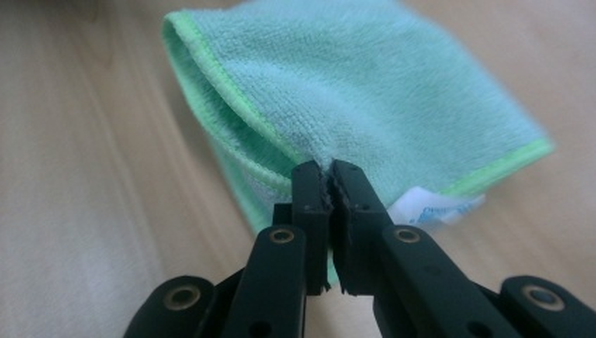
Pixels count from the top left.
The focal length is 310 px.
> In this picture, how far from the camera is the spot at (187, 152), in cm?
14.4
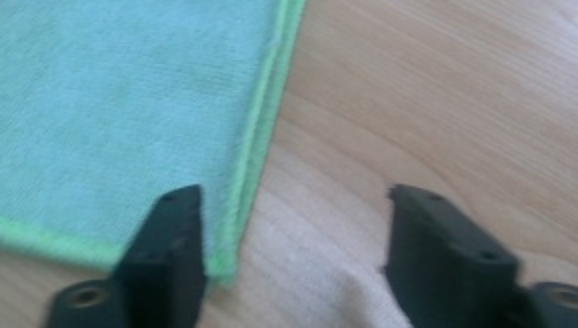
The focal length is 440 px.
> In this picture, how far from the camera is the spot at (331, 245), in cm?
14.0
